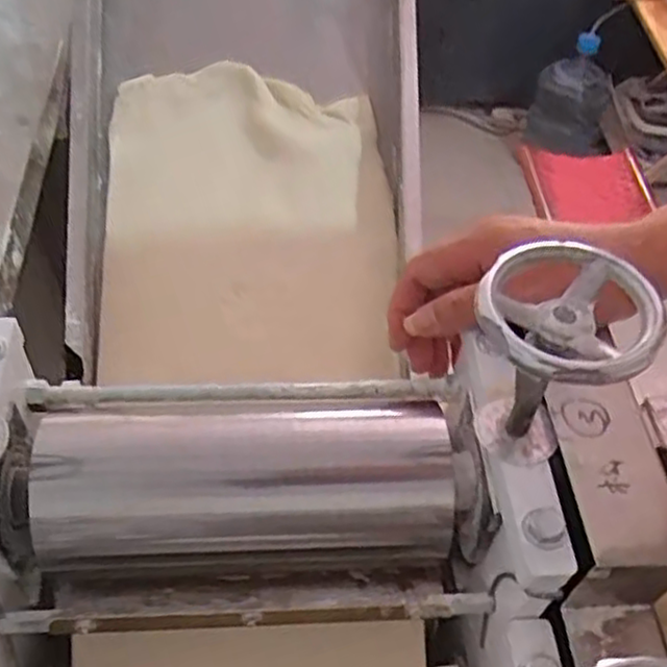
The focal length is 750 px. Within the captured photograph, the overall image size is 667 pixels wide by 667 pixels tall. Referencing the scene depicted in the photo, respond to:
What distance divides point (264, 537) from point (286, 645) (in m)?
0.095

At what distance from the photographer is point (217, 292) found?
623 mm

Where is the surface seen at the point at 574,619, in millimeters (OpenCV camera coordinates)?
(122, 145, 369)

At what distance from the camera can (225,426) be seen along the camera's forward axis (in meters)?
0.426

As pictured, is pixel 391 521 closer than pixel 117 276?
Yes

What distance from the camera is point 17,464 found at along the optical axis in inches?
16.83

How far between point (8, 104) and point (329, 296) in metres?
0.313

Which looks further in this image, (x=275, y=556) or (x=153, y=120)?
(x=153, y=120)

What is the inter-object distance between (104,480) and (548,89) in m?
2.578

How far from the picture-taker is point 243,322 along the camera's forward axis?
627 mm

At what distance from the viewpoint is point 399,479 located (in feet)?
1.352

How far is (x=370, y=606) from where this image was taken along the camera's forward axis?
40.2 cm

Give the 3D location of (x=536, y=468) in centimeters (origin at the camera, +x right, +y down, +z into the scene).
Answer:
(10.3, 6.9, 38.2)

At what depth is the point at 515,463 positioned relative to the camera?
0.386 meters

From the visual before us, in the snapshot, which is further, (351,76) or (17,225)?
(351,76)

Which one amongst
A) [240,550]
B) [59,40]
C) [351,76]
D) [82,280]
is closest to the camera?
[240,550]

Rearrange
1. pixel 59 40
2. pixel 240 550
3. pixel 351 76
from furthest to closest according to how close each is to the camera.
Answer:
1. pixel 351 76
2. pixel 59 40
3. pixel 240 550

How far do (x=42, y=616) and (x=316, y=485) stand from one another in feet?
0.537

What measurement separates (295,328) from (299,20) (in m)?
0.348

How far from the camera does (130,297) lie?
1.991ft

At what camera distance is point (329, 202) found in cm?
65.6

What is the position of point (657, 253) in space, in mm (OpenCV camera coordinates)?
(175, -42, 422)

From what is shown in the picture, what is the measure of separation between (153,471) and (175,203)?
30.9cm
